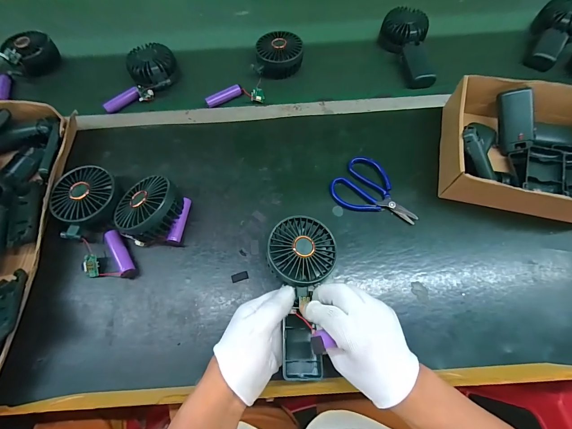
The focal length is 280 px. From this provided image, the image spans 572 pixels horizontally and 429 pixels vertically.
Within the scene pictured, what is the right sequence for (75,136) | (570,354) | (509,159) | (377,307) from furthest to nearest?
1. (75,136)
2. (509,159)
3. (570,354)
4. (377,307)

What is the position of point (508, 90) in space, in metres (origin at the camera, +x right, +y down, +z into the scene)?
(0.325, -0.181, 0.413)

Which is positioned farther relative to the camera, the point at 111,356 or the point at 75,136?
the point at 75,136

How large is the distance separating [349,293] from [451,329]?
0.16 metres

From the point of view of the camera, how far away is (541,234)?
0.39 m

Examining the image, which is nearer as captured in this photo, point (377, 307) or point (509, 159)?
point (377, 307)

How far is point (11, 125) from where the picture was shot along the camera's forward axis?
442mm

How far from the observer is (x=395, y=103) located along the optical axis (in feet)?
1.61

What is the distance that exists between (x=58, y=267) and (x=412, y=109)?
59.2 centimetres

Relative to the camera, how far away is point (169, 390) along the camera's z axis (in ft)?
1.09

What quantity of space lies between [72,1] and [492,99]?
0.92 metres

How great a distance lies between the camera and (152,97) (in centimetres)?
52.1

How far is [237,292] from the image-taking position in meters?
0.38

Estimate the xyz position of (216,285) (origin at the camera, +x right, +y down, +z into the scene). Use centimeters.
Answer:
(-9.3, 9.4, 37.7)

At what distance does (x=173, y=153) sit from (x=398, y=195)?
14.22 inches

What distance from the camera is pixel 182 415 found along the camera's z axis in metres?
0.27

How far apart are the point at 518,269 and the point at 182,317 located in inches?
17.47

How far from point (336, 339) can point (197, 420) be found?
0.15 metres

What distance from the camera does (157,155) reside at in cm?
45.7

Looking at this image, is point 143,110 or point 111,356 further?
point 143,110

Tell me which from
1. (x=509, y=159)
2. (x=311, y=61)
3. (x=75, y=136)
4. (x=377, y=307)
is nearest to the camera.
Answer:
(x=377, y=307)

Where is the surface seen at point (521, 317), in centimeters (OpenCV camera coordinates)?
(29.3, 12.9, 35.3)

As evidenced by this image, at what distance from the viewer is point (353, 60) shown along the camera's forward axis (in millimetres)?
536
